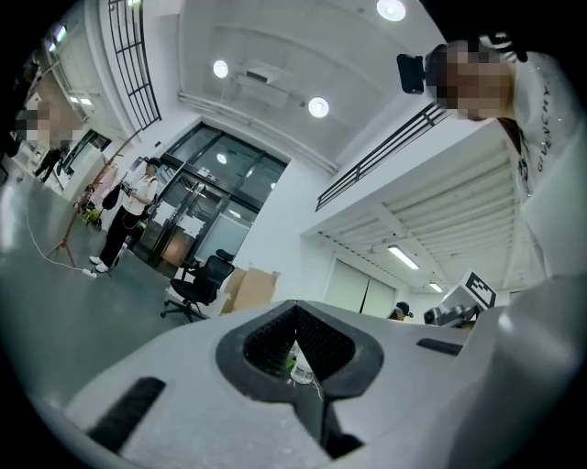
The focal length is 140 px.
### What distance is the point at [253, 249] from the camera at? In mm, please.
3076

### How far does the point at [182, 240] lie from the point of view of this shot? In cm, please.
277.0

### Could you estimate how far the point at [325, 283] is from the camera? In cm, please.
348.2

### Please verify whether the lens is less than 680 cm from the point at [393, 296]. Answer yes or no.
yes

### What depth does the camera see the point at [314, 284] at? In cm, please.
337.5

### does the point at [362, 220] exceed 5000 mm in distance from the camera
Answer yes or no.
no

